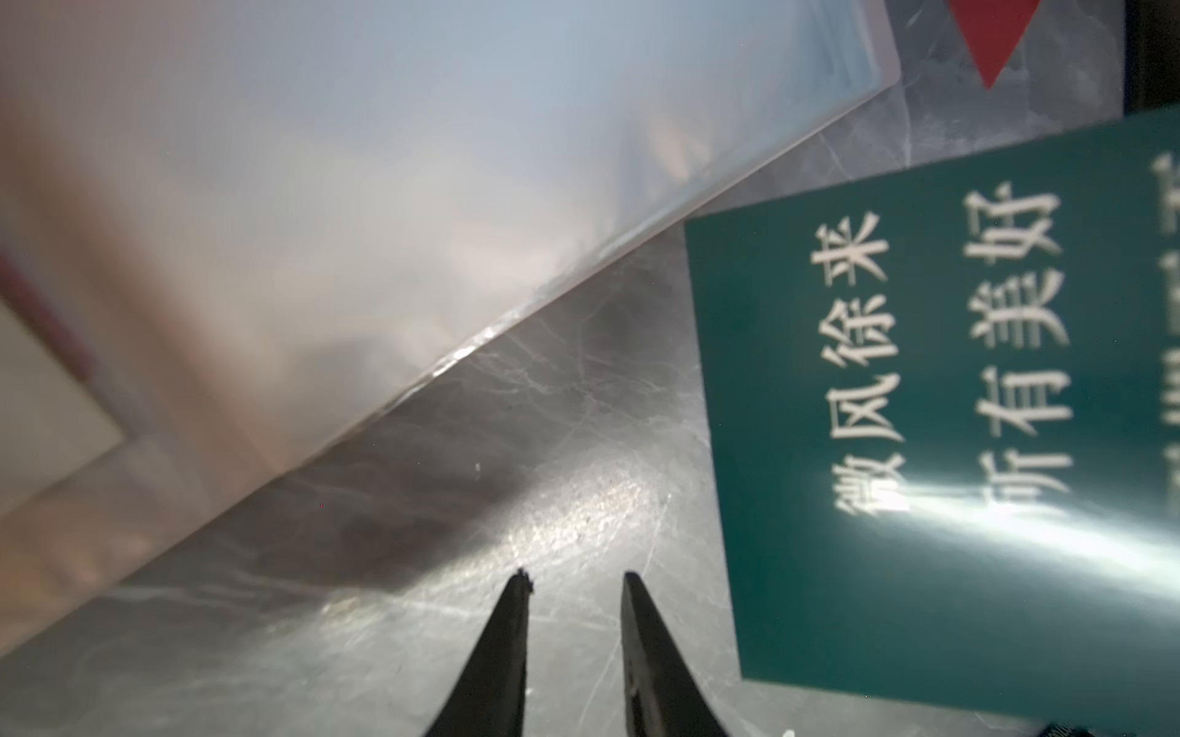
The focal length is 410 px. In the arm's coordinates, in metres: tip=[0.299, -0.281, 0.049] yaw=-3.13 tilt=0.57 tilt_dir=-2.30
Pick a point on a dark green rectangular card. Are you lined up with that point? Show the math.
Dark green rectangular card: at (940, 315)
Going straight down, the gripper lands at: (537, 537)
Error right in the picture ≈ 0.046 m
Error up in the picture ≈ 0.058 m
Picture right, in the arm's axes = (cos(yaw), sin(yaw)) = (cos(-3.13), sin(-3.13)) = (-1.000, -0.012)
Picture up, in the arm's axes = (-sin(yaw), cos(yaw)) = (0.012, -1.000)
Move = error right × picture right + error up × picture up = 0.046 × (-1.000, -0.012) + 0.058 × (0.012, -1.000) = (-0.045, -0.059) m
New position = tip + move = (0.299, -0.281) + (-0.045, -0.059) = (0.254, -0.340) m
Length of the move = √((-0.045)² + (-0.059)²) = 0.074 m
Lined up (within 0.02 m)? 0.074 ≥ 0.02, so no
